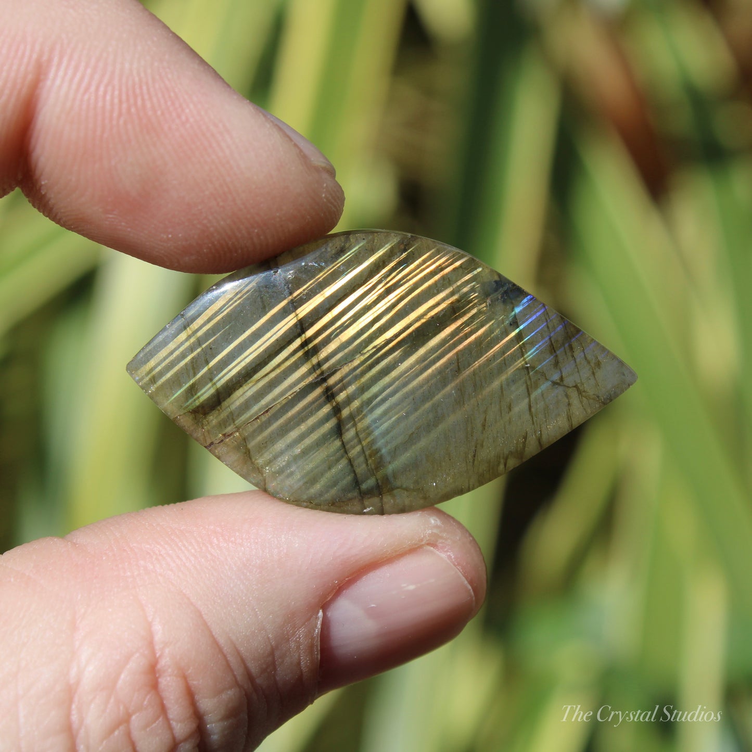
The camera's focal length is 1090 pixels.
length estimate for the marquise shaped gemstone at <376, 373> (centimetres) ... 4.6
depth to the marquise shaped gemstone at <376, 373> (centimetres) ... 9.9
width of the marquise shaped gemstone at <376, 373> in scene (centimetres) ... 2.6
